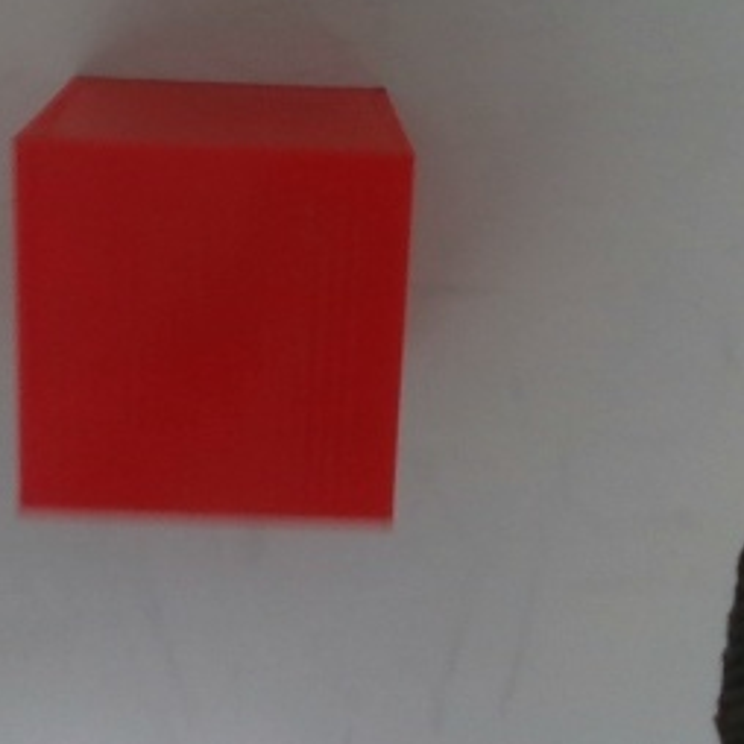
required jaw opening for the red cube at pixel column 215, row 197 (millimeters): 47
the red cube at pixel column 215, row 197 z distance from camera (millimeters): 158
